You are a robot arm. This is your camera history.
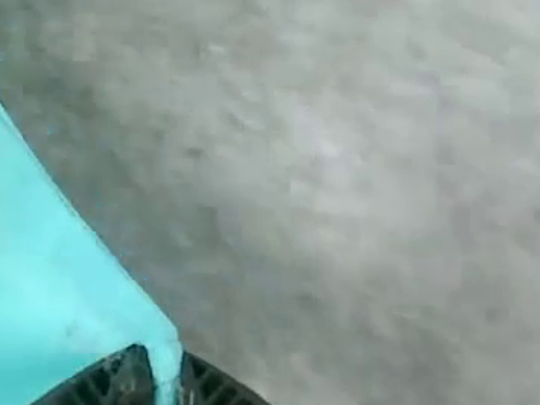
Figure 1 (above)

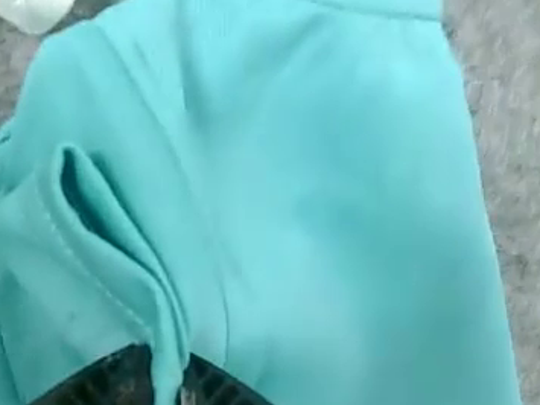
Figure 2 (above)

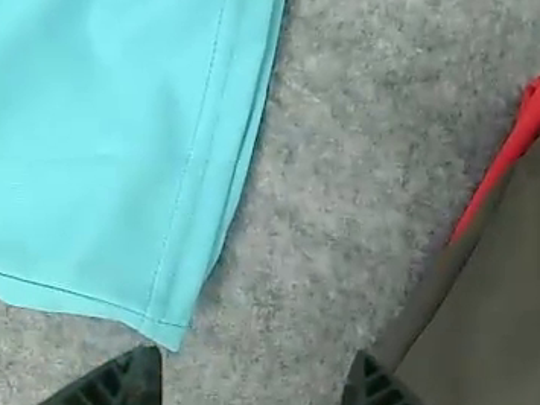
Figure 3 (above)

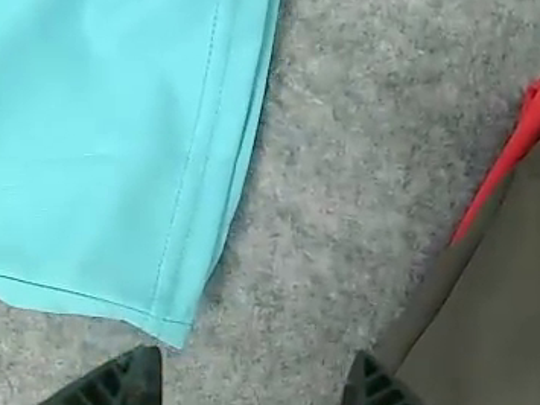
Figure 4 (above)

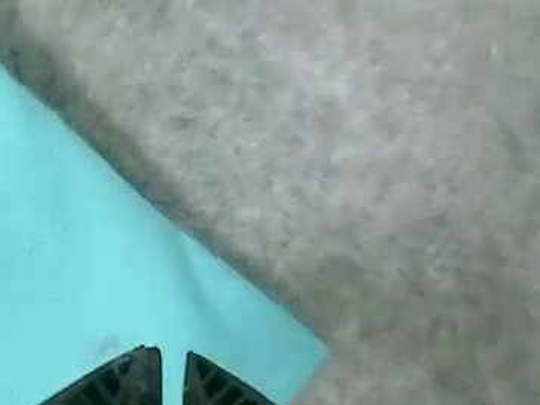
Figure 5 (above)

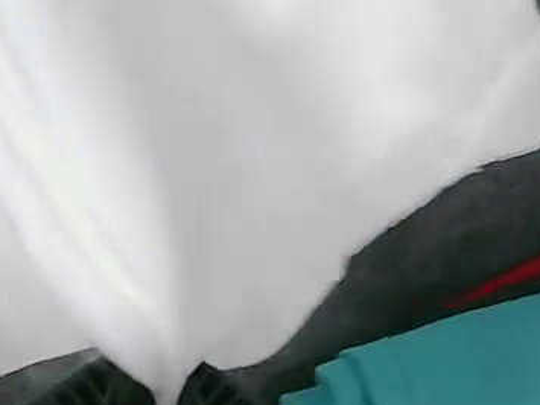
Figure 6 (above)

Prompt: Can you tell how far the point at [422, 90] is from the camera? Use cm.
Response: 21.4

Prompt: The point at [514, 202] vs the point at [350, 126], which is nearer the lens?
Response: point at [350, 126]

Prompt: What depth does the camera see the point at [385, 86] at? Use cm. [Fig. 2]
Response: 17.1

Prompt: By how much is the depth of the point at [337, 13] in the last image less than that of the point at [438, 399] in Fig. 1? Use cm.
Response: 4.3

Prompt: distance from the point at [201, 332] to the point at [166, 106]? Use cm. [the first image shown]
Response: 7.5

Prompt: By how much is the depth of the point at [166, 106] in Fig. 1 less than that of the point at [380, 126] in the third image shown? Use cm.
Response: 6.1

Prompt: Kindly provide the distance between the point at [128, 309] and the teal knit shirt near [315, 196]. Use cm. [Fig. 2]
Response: 5.7

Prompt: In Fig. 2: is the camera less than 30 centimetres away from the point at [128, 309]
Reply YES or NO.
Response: YES

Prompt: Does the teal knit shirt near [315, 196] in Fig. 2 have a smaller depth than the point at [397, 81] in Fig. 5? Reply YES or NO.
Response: YES

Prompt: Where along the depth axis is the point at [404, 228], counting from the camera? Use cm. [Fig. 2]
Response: 17.5

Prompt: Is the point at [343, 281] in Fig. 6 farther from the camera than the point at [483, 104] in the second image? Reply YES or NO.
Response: YES

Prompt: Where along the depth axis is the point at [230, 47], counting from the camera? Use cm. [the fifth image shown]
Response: 19.7

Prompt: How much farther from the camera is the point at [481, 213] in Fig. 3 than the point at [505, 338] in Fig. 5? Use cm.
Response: 5.6

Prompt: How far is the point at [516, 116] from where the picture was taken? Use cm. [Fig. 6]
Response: 22.4

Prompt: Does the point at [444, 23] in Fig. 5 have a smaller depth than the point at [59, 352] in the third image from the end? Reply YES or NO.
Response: YES

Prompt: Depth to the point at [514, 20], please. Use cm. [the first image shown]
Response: 25.9

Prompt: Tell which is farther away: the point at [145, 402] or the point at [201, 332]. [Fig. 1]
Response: point at [201, 332]

